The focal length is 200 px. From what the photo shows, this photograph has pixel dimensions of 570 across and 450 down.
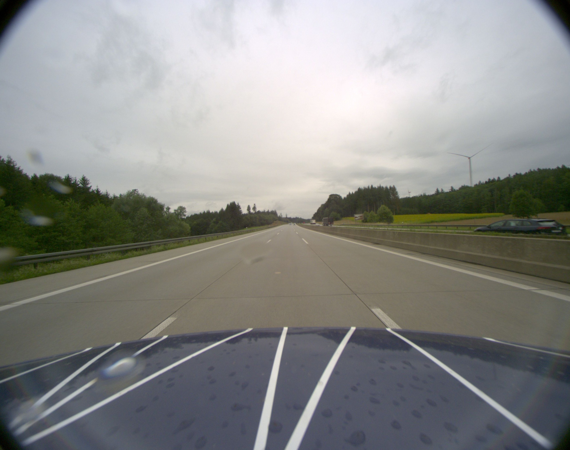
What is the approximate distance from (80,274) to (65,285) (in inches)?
83.1

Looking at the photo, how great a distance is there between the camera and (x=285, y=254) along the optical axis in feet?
37.0

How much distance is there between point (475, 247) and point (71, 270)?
15.6 m

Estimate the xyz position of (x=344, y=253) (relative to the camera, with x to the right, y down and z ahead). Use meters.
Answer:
(3.16, 1.43, 10.83)

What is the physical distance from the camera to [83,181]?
190 ft

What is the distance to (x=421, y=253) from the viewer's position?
973 cm

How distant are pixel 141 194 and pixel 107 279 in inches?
1689

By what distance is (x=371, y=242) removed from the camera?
50.7 feet

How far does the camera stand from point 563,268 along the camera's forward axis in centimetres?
472

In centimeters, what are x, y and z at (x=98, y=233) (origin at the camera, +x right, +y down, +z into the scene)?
(-2559, 81, 2731)

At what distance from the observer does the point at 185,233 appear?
52.3 m

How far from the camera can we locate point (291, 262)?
8877 millimetres

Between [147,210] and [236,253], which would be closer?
[236,253]

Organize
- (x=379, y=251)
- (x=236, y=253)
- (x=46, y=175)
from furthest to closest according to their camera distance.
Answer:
1. (x=46, y=175)
2. (x=236, y=253)
3. (x=379, y=251)

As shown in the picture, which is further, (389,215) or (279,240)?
(389,215)

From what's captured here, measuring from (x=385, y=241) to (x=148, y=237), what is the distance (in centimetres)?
4525

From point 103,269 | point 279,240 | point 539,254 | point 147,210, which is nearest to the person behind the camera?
point 539,254

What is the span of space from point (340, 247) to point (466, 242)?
7.11m

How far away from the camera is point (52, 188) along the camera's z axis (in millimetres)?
54827

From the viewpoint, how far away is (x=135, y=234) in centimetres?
3816

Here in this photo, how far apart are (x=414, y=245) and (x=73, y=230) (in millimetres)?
35180

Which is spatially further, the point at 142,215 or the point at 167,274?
the point at 142,215

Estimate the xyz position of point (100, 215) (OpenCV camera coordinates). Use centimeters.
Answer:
(-2621, -165, 2824)
